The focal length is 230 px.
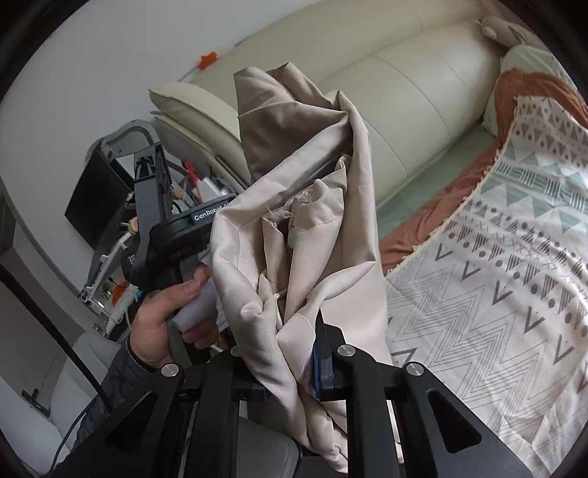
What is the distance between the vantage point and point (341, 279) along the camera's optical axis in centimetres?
10.4

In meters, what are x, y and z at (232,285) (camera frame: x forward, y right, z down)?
(0.081, -0.022, 0.017)

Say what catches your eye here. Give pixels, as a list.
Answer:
- patterned blanket (498, 280)

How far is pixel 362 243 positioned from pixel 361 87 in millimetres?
547

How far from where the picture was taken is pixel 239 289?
0.081 metres

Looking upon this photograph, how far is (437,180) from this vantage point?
595 mm

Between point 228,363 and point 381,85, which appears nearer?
point 228,363

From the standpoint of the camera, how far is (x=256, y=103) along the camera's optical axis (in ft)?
0.457

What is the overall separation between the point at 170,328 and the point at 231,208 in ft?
0.411

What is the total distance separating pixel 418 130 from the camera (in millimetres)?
517

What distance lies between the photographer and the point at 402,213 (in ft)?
1.977

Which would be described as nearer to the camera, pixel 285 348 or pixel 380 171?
pixel 285 348

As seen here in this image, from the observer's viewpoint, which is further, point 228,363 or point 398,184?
point 398,184

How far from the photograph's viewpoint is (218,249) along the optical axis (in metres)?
0.089

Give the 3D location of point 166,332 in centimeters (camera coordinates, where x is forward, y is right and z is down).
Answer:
(16.3, -10.6, 7.6)

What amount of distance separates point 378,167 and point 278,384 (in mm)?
530

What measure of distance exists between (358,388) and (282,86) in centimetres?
17.3

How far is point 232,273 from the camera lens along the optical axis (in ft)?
0.275
